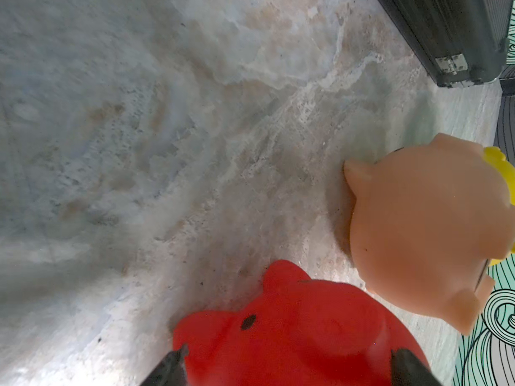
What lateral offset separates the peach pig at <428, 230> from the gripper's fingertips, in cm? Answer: 8.7 cm to the right or so.
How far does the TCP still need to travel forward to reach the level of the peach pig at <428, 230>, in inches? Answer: I'd say 3.2 in.
